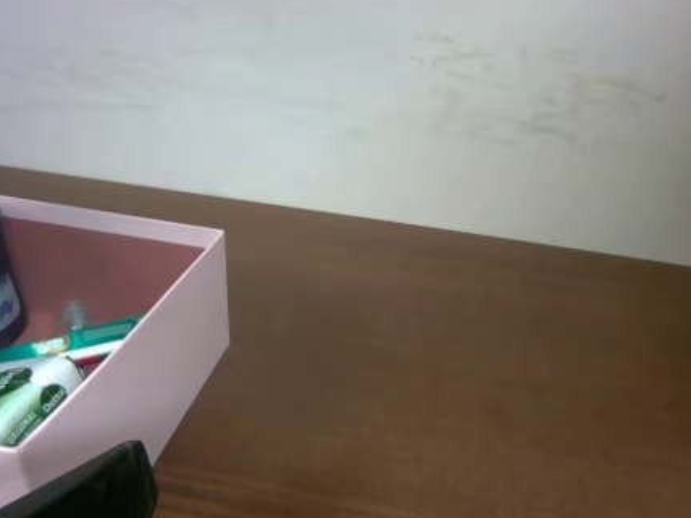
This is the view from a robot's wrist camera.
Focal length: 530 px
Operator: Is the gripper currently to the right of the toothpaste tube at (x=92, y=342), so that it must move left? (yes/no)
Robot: Yes
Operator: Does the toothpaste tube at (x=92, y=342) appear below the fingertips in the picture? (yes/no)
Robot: No
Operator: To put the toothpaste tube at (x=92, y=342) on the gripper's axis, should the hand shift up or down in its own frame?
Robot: Down
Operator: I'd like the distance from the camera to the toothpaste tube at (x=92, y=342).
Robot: ~0.337 m
